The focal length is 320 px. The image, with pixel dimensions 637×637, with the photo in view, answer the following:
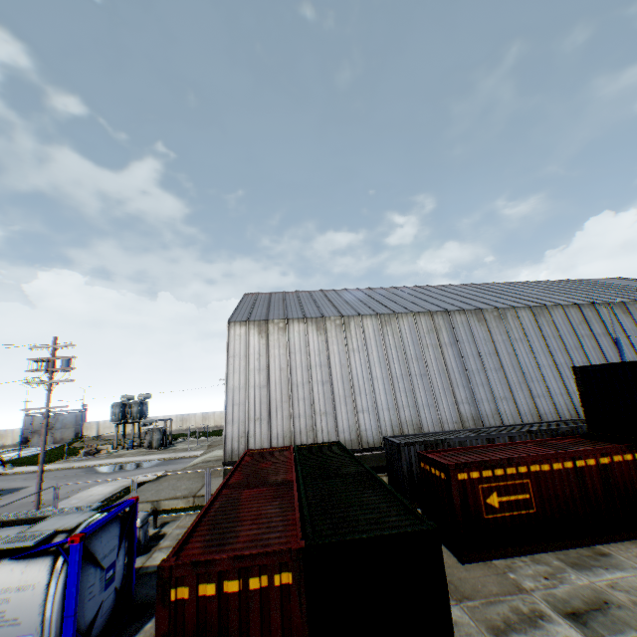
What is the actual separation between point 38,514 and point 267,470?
22.8 ft

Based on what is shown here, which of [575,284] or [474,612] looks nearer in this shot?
[474,612]

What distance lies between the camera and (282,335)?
23719 millimetres

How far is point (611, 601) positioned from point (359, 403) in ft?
47.9

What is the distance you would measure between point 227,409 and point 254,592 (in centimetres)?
1623

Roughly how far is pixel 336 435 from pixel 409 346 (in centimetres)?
858

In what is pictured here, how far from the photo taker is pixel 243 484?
35.7ft

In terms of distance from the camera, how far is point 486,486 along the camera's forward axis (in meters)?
11.0

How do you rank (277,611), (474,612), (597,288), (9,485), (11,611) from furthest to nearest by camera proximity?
(597,288), (9,485), (474,612), (11,611), (277,611)

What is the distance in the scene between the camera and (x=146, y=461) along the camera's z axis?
35.1m

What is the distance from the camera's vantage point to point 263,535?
6703 mm

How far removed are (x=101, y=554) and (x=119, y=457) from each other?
3698cm

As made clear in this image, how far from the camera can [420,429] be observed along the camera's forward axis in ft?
70.4

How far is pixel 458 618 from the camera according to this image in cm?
796

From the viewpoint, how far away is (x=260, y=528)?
7.17 m

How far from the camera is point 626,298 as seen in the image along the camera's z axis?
93.5 ft

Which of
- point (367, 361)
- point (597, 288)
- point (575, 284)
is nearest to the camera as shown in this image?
point (367, 361)

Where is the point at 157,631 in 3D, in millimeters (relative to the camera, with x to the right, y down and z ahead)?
(-2713, 5283, 5375)

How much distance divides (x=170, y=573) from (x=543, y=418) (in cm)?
2512

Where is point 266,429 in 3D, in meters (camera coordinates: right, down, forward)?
(-3.40, 7.21, 20.70)

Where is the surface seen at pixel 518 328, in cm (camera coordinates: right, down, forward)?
(1600, 84, 2553)

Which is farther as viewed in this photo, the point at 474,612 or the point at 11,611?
the point at 474,612

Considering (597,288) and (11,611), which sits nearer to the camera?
(11,611)
